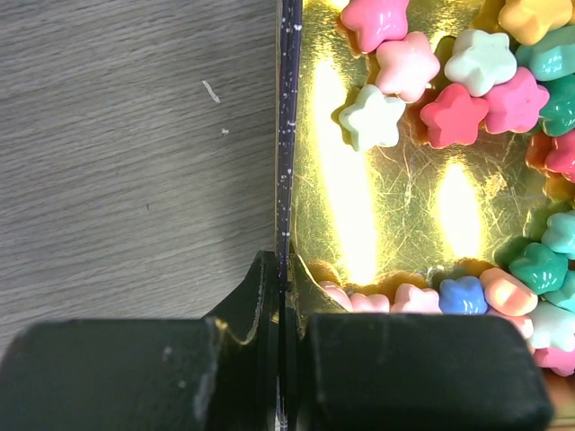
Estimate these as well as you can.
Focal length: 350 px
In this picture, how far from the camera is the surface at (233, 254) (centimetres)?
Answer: 17.4 cm.
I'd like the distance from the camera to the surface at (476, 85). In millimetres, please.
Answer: 132 mm.
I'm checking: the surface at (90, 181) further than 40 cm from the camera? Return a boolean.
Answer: False
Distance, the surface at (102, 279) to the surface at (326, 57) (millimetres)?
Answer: 144 mm.
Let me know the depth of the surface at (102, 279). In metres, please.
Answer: 0.170 m.
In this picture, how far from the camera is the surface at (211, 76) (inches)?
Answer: 6.0 in.
